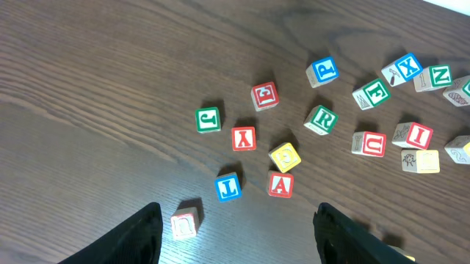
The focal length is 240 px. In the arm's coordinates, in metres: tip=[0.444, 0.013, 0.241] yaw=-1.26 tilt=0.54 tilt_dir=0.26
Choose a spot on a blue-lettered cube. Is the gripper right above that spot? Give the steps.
Blue-lettered cube: at (228, 183)
Spot straight below the gripper: (230, 169)
Offset right in the picture ≈ -0.003 m
Offset up in the picture ≈ -0.016 m
Picture right, in the arm's axes = (cos(yaw), sin(yaw)) = (cos(-1.26), sin(-1.26)) = (0.306, -0.952)
Picture up, in the arm's axes = (-sin(yaw), cos(yaw)) = (0.952, 0.306)
Move = offset right · picture right + offset up · picture up = -0.003 · (0.306, -0.952) + (-0.016) · (0.952, 0.306) = (-0.016, -0.002) m
Goal = tip + move = (0.444, 0.013) + (-0.016, -0.002) = (0.428, 0.011) m
Length of the move = √((-0.016)² + (-0.002)²) = 0.016 m
Lined up (within 0.02 m)? 0.016 < 0.02, so yes
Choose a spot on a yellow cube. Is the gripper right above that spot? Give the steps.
Yellow cube: at (284, 157)
Spot straight below the gripper: (230, 169)
Offset right in the picture ≈ 0.070 m
Offset up in the picture ≈ 0.019 m
Picture right, in the arm's axes = (cos(yaw), sin(yaw)) = (cos(-1.26), sin(-1.26)) = (0.306, -0.952)
Picture up, in the arm's axes = (-sin(yaw), cos(yaw)) = (0.952, 0.306)
Move = offset right · picture right + offset up · picture up = 0.070 · (0.306, -0.952) + 0.019 · (0.952, 0.306) = (0.040, -0.061) m
Goal = tip + move = (0.444, 0.013) + (0.040, -0.061) = (0.484, -0.048) m
Length of the move = √(0.040² + (-0.061)²) = 0.073 m
Lined up (within 0.02 m)? 0.073 ≥ 0.02, so no
